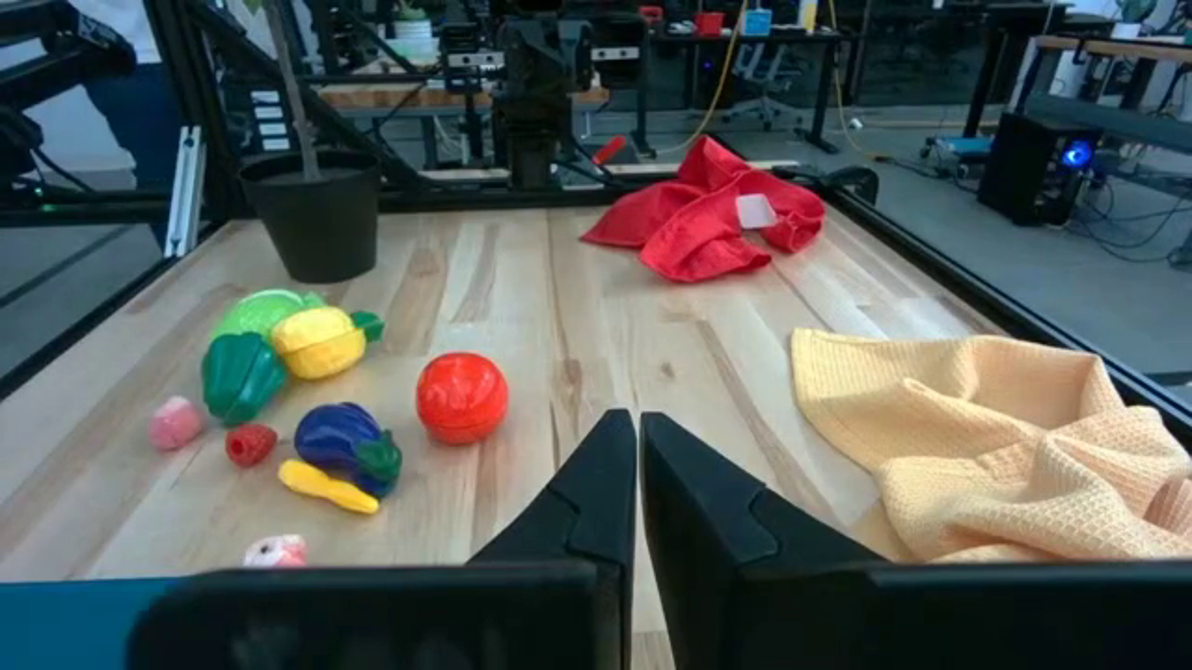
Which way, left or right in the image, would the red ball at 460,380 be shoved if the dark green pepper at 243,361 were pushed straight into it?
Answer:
right
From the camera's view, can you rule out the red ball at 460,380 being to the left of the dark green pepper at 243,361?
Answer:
yes
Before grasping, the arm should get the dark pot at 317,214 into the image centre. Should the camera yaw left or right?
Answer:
left
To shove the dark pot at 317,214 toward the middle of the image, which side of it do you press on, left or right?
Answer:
left
